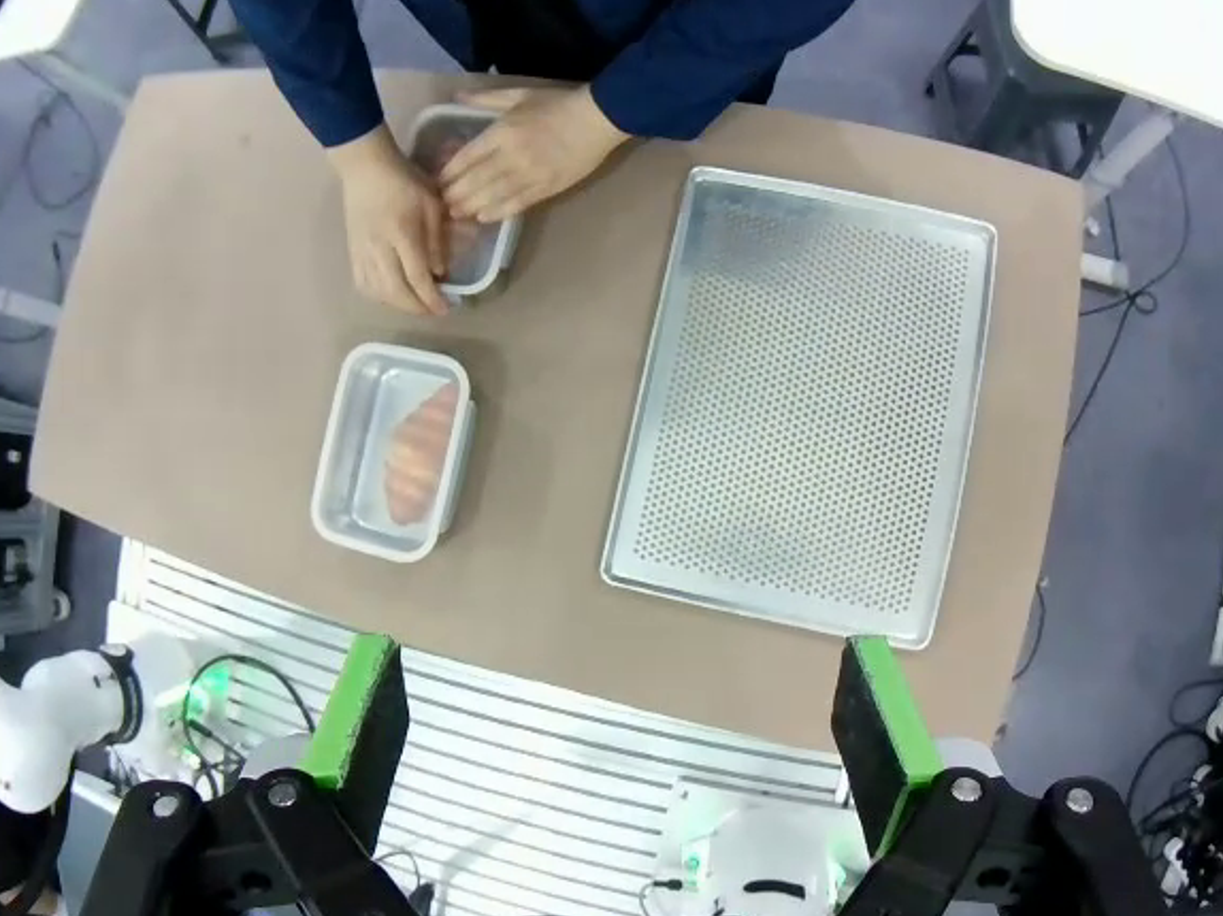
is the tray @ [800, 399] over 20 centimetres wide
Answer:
yes
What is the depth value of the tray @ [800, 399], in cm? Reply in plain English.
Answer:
The depth of the tray @ [800, 399] is 69.3 centimetres.
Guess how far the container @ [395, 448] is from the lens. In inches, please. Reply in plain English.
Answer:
The camera sees the container @ [395, 448] at a depth of 27.4 inches.
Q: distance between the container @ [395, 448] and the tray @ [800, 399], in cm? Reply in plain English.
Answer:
The estimated distance from the tray @ [800, 399] to the container @ [395, 448] is 37.6 centimetres.
